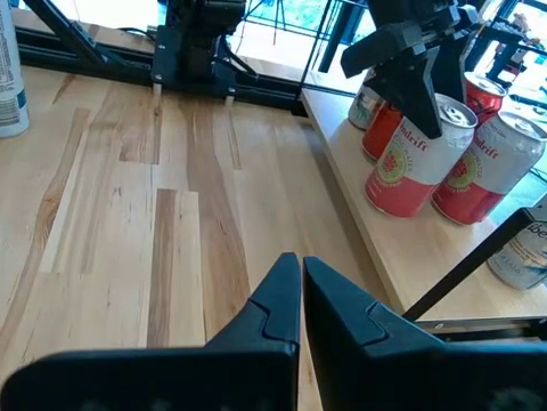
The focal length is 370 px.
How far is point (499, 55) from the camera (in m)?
2.892
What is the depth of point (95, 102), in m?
0.481
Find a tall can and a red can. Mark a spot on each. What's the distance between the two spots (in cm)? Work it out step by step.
Tall can: at (417, 161), depth ≈ 36.0 cm
Red can: at (486, 91), depth ≈ 43.1 cm
Offset in the image plane ≈ 14.2 cm
Depth offset = 43.1 − 36.0 = 7.1 cm
Straight-line distance = √(offset in the image plane² + depth offset²) = √(14.2² + 7.1²) = 15.9 cm
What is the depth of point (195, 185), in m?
0.421
